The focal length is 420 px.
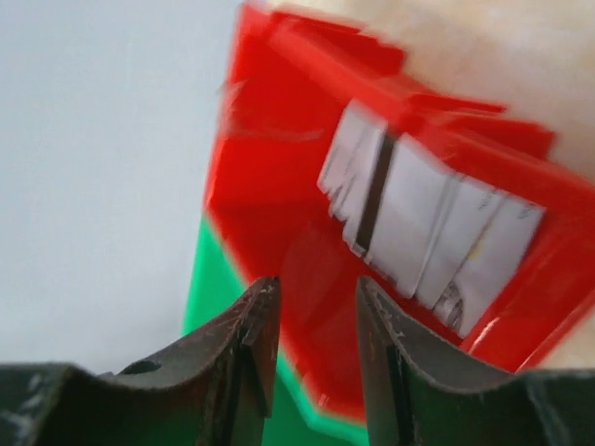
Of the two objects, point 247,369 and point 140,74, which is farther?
point 140,74

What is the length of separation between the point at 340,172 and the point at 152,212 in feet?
0.89

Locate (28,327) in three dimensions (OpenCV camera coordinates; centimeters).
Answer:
(-30.1, 11.8, 49.0)

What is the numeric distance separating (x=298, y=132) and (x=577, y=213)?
0.533 ft

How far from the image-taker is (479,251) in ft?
0.58

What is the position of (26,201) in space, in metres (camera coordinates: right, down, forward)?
(-0.236, -0.019, 0.383)

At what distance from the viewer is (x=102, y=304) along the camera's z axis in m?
0.52

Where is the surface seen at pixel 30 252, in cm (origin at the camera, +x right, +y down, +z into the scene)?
(-25.6, 2.8, 42.0)

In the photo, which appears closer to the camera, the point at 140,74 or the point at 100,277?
the point at 140,74

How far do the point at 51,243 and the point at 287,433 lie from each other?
0.30 m

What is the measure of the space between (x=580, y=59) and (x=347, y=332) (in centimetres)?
14.3

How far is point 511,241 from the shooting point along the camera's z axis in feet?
0.54

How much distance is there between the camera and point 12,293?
0.45 m

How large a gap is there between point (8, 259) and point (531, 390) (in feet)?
1.59

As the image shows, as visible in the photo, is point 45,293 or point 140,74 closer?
point 140,74

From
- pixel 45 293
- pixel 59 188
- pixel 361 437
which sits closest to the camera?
pixel 361 437

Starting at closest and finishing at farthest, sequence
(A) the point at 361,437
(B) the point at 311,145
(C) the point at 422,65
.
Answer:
(A) the point at 361,437 < (C) the point at 422,65 < (B) the point at 311,145

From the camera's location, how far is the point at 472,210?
0.18 m

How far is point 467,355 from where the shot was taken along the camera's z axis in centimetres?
7.9

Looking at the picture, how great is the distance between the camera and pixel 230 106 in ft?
0.70

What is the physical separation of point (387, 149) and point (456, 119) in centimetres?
10.7

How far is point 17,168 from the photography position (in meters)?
0.36

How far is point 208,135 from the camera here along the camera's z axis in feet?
1.37
